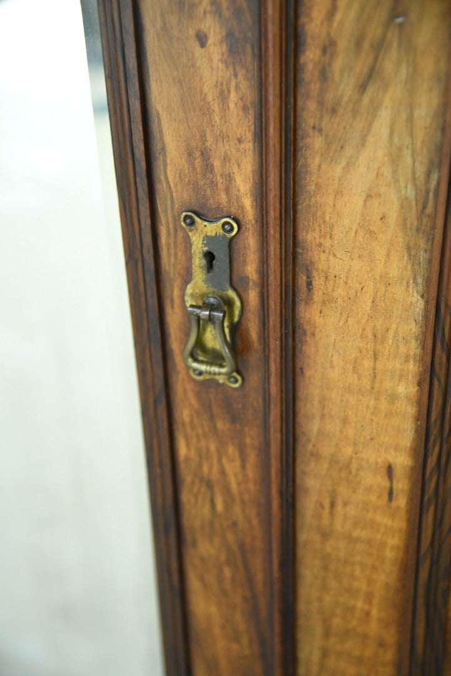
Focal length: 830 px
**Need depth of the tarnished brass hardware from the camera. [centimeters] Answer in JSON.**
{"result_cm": 50.7}

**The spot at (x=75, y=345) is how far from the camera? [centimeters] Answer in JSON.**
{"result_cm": 58.3}

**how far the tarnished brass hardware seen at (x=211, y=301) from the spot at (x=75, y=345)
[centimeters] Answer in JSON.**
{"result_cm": 12.7}

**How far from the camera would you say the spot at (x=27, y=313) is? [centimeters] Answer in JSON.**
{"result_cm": 58.6}

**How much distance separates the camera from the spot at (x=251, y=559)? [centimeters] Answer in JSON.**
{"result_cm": 58.0}

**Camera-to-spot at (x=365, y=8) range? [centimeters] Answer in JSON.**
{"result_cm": 43.0}

